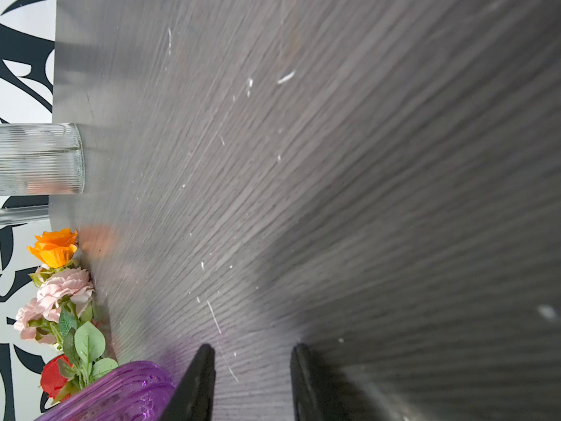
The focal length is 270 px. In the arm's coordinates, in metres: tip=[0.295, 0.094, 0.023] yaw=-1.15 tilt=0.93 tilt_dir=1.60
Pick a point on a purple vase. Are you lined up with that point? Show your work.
Purple vase: at (114, 411)
Where the gripper would land if lowered vertically: (282, 340)
Gap right in the image ≈ -0.100 m
Gap up in the image ≈ -0.079 m
Image right, in the arm's axes = (cos(yaw), sin(yaw)) = (cos(-1.15), sin(-1.15)) = (0.408, -0.913)
Image up, in the arm's axes = (-sin(yaw), cos(yaw)) = (0.913, 0.408)
Move = gap right × image right + gap up × image up = -0.100 × (0.408, -0.913) + (-0.079) × (0.913, 0.408) = (-0.113, 0.059) m
New position = tip + move = (0.295, 0.094) + (-0.113, 0.059) = (0.182, 0.153) m
Distance to move = √((-0.113)² + 0.059²) = 0.127 m
Lined up (within 0.02 m)? 0.127 ≥ 0.02, so no
